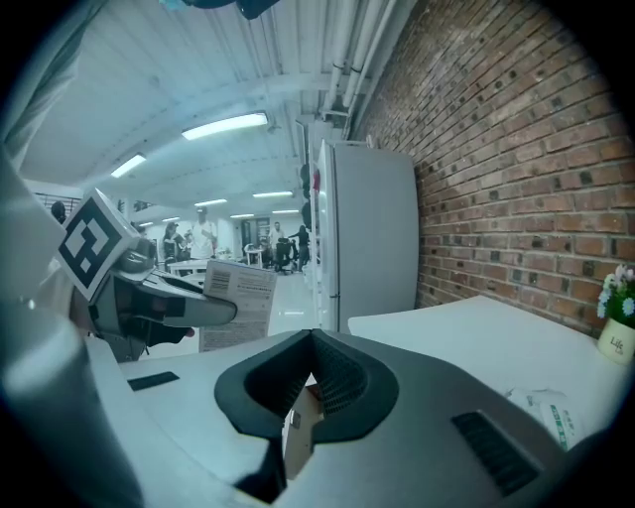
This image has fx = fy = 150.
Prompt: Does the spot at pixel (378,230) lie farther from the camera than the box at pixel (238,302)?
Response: Yes.

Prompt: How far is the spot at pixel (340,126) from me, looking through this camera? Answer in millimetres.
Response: 1626 millimetres.

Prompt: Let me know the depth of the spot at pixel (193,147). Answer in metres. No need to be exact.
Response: Roughly 1.91 metres.

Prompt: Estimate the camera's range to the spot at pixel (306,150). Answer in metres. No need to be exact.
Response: It's roughly 2.19 metres from the lens.

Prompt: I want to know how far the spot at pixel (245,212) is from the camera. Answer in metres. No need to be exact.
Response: About 3.21 metres.

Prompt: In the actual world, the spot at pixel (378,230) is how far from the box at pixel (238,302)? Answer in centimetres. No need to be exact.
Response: Just about 74 centimetres.

